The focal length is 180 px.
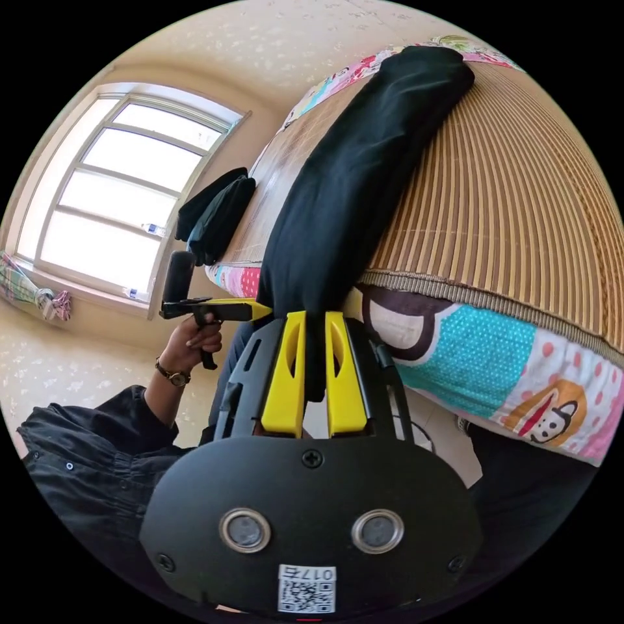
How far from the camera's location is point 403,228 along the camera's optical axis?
123 mm

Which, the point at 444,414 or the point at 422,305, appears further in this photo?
the point at 444,414

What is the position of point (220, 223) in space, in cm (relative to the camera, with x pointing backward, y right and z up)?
(-59.5, -33.5, 36.6)

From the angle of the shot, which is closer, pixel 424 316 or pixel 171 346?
pixel 424 316

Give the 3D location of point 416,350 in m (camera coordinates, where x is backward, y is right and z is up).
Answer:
(-0.111, 0.074, -0.021)

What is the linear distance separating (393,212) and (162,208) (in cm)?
173.3

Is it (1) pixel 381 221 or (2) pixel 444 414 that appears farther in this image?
(2) pixel 444 414

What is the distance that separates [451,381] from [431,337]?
3.5 cm

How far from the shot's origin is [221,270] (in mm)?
583

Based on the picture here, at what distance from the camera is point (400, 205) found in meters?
0.129

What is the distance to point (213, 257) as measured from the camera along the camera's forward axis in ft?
2.144

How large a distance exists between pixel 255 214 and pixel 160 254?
1140 millimetres

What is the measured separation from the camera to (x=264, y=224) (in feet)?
1.251

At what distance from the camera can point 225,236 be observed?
62.6 cm

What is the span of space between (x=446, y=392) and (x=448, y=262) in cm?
9.1

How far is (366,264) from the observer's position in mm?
145

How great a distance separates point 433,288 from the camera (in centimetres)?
10.0

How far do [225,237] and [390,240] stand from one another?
0.681 meters

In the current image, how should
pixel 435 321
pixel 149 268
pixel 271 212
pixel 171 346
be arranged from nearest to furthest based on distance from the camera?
pixel 435 321, pixel 171 346, pixel 271 212, pixel 149 268

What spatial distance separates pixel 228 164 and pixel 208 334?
1.564 metres

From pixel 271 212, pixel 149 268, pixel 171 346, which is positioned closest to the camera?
pixel 171 346

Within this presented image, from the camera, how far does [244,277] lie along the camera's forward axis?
14.80 inches

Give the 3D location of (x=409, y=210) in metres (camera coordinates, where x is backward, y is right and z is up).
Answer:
(-0.121, 0.084, 0.089)
